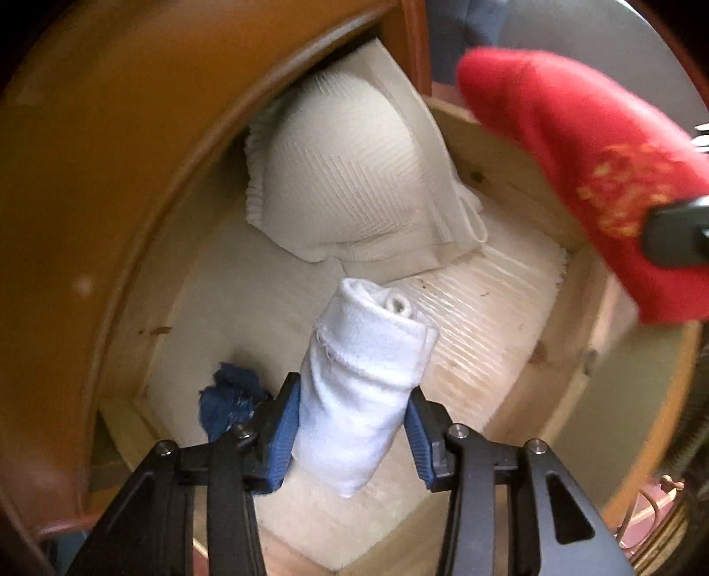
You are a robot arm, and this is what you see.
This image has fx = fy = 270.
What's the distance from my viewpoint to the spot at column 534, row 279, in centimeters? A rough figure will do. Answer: Roughly 18 centimeters.
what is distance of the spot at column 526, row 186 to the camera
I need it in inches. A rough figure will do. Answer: Roughly 6 inches.
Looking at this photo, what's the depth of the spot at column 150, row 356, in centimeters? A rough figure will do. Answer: Roughly 21 centimeters.
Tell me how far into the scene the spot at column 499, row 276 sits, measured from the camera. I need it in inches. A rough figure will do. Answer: Roughly 7 inches.
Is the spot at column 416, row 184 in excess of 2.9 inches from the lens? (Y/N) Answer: Y.
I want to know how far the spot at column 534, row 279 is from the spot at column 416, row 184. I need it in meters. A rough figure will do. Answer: Roughly 0.12 meters.
